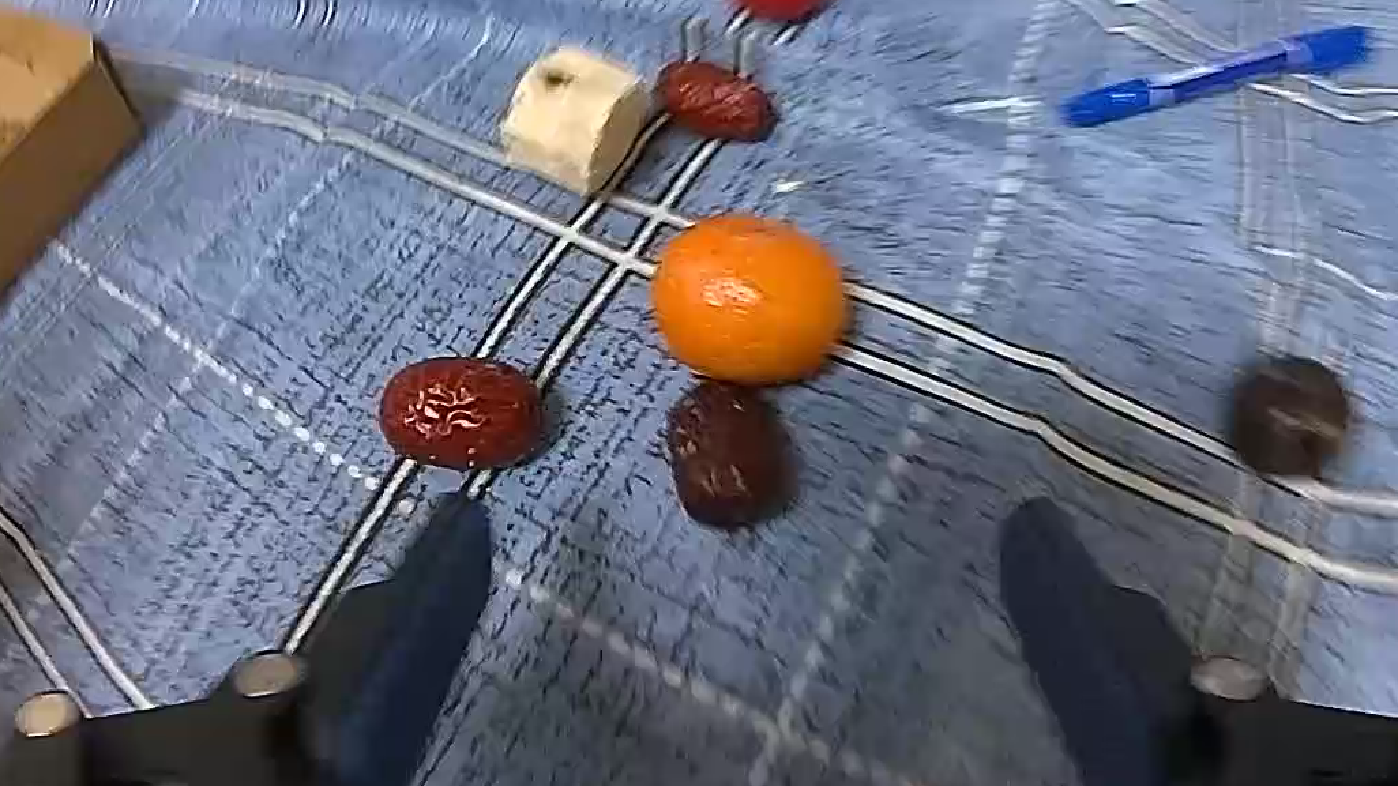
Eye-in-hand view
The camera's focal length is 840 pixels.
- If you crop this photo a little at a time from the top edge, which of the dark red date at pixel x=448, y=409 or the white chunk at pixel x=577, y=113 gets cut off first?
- The white chunk
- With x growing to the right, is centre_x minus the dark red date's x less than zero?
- No
